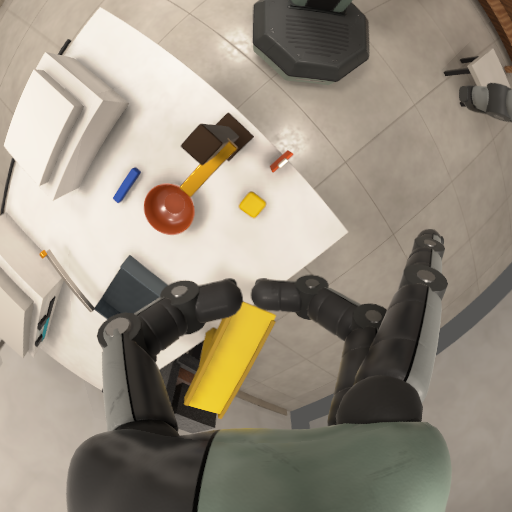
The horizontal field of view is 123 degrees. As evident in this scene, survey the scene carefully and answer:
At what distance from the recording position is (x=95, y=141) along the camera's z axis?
368mm

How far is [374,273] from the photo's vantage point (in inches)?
61.13

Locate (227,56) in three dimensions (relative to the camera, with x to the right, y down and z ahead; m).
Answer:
(-0.142, -0.997, 0.895)

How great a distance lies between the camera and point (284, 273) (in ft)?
1.89

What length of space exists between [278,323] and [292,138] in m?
1.30

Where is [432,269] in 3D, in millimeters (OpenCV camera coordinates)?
(64, 5, 70)

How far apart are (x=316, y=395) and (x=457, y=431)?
1792 mm

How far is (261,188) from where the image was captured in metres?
0.47

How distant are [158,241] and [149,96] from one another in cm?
32.5

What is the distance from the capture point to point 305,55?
711 millimetres

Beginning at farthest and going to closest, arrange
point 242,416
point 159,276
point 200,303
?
1. point 242,416
2. point 159,276
3. point 200,303

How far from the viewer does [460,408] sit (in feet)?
5.04

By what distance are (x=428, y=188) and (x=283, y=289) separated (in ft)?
5.38

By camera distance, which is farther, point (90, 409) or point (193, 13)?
point (90, 409)

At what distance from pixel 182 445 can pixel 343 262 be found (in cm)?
158.8

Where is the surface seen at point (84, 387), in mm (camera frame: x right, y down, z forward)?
(-1210, 928, 1197)

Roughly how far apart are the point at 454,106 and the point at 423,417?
3024 mm

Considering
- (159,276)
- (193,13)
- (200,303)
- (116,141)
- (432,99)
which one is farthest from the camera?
(432,99)

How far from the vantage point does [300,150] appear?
1.16 metres

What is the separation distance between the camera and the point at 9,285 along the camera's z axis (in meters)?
0.42

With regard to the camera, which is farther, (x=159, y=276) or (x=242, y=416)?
(x=242, y=416)

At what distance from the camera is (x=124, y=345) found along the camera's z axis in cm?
7.5

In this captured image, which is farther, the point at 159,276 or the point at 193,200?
the point at 159,276
